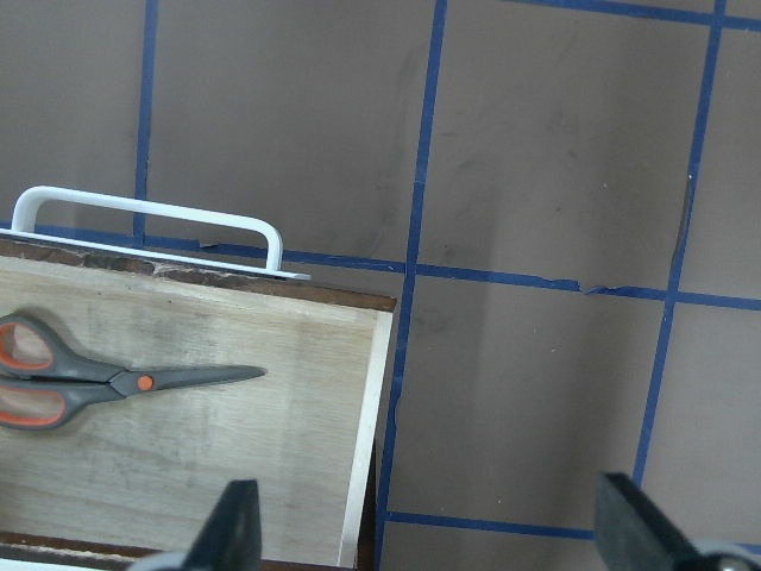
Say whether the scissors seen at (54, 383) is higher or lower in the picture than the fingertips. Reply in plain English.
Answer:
The scissors seen at (54, 383) is higher in the picture.
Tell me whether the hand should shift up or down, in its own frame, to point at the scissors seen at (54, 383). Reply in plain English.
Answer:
Move the gripper down.
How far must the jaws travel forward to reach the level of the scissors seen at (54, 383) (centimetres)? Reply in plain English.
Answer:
About 19.8 cm.
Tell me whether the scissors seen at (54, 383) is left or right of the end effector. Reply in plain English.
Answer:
My answer: left.
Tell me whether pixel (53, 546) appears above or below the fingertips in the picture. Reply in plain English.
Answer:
In the picture, pixel (53, 546) is below the fingertips.
